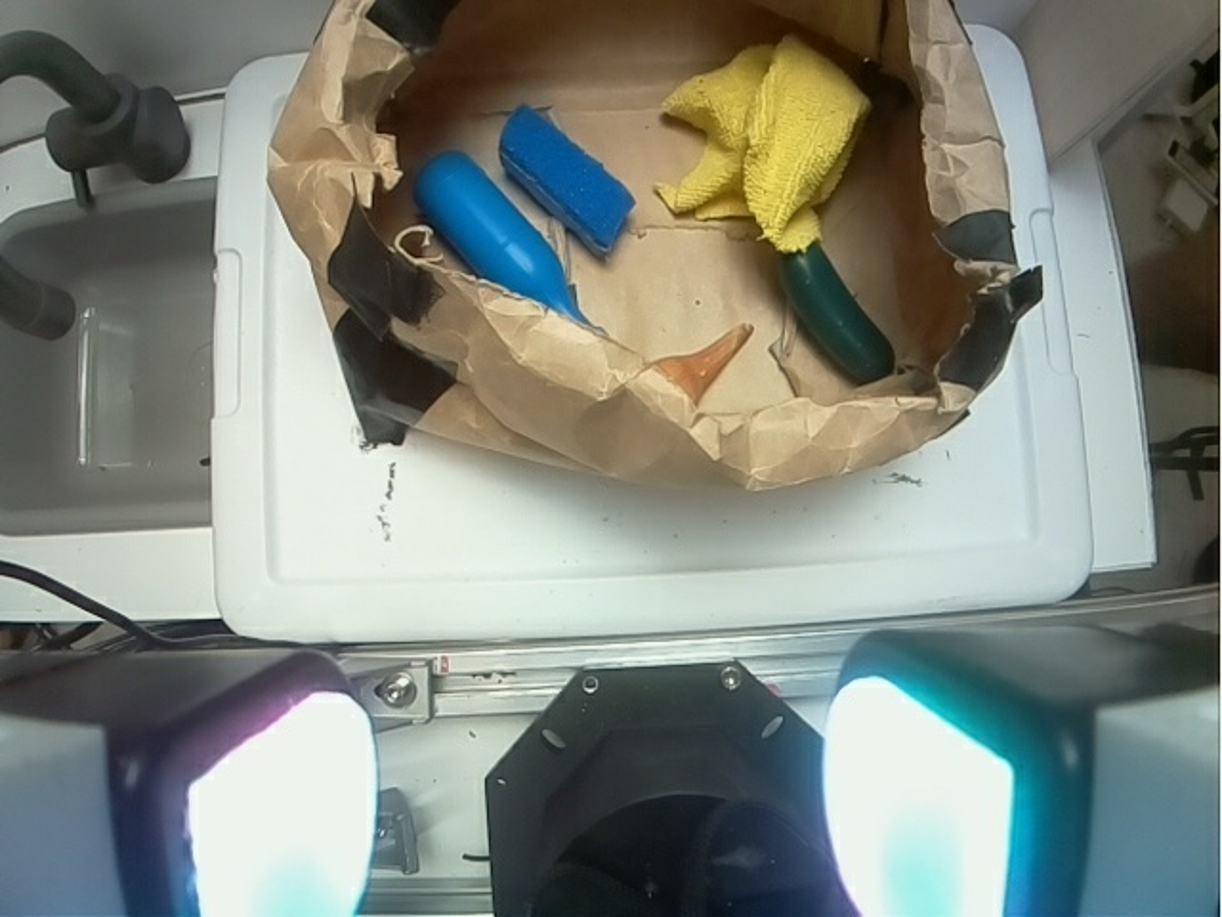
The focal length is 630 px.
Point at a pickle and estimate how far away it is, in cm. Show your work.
Position in the image: (837, 318)
Opposite edges: (807, 336), (857, 300)
Size in the image = √((857 - 807)² + (336 - 300)²) = 62 px
Physical size ≈ 2.6 cm
Depth = focal length × physical size / size in the image = 630 × 2.6 / 62 = 26.4 cm
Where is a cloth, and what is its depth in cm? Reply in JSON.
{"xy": [774, 130], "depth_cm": 25.8}
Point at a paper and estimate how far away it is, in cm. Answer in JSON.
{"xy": [573, 363], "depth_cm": 18.5}
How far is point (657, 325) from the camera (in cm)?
30.4
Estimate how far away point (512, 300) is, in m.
0.19
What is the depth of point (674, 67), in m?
0.31
